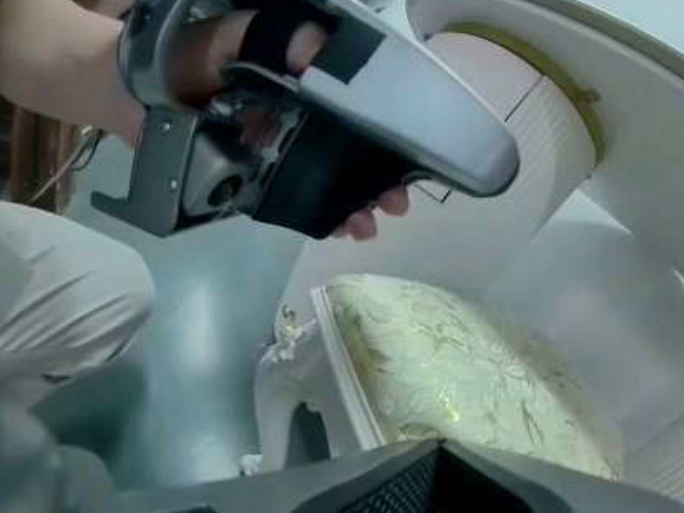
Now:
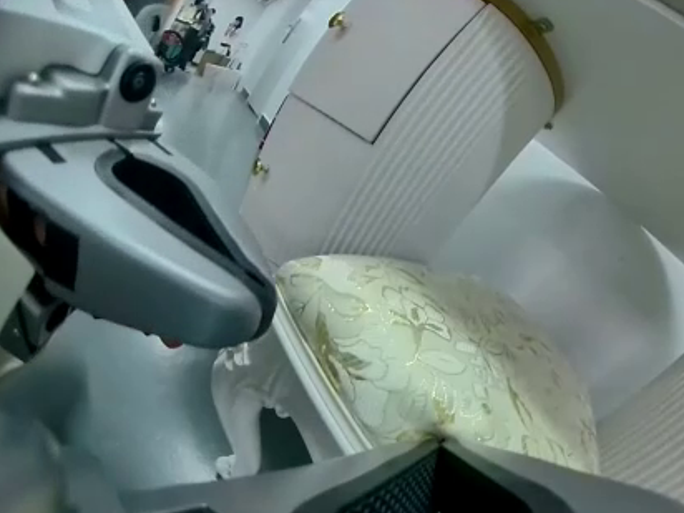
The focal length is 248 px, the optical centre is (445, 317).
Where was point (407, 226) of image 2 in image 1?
[463, 269]
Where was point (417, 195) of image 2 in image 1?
[475, 243]
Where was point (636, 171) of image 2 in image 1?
[669, 222]
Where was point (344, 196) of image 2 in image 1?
[412, 241]
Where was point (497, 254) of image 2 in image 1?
[535, 291]
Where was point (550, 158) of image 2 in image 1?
[590, 205]
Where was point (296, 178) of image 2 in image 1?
hidden
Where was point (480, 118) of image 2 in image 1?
[534, 178]
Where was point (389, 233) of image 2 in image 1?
[447, 274]
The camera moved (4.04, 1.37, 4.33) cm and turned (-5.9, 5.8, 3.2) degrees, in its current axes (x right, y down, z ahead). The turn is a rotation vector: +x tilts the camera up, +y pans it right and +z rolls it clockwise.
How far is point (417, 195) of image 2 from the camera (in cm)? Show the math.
In image 1: (475, 243)
Lens distortion: too large to triangulate
Depth by eye ≈ 32.8 cm
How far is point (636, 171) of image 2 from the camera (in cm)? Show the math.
In image 1: (669, 222)
Lens distortion: too large to triangulate
Depth by eye ≈ 32.8 cm
